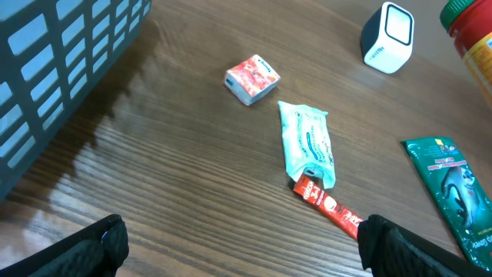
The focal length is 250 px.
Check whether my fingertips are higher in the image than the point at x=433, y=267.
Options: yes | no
yes

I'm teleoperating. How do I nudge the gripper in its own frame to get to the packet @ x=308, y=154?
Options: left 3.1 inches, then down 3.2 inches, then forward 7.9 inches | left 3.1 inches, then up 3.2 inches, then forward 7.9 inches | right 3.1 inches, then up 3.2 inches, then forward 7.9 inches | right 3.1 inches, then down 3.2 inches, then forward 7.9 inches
right 3.1 inches, then down 3.2 inches, then forward 7.9 inches

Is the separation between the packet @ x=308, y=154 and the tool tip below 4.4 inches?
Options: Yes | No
No

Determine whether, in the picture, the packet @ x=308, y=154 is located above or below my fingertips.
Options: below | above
above

